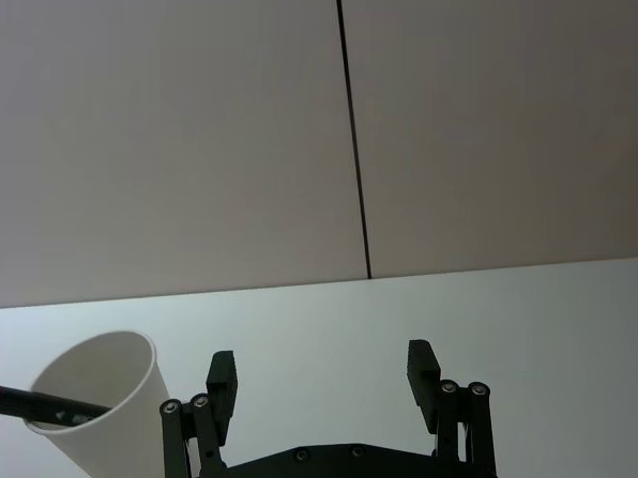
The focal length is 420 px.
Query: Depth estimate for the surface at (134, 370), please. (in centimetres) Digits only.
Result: 34.2
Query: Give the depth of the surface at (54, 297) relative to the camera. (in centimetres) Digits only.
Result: 59.1
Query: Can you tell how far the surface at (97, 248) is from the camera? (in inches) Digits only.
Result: 21.3
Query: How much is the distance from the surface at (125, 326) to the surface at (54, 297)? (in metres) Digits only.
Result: 0.140
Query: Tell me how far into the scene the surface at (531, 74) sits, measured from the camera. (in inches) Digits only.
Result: 15.9
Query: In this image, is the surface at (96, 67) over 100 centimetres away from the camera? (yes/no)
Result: no
